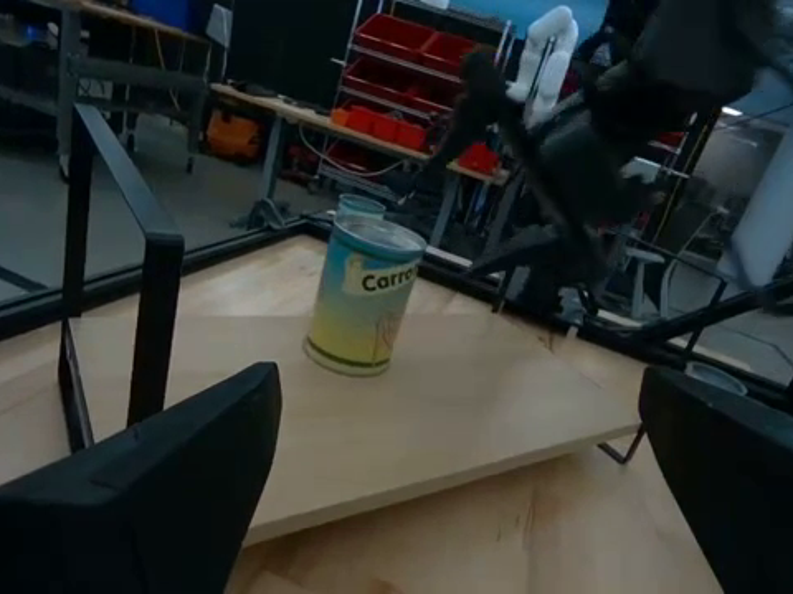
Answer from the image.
is the can at column 374, row 256 more right than the gripper fingers
Answer yes or no. Answer: no
Tell me how much farther the gripper must advance to line up with the can at column 374, row 256. I need it in millimeters. Answer: 246 mm.
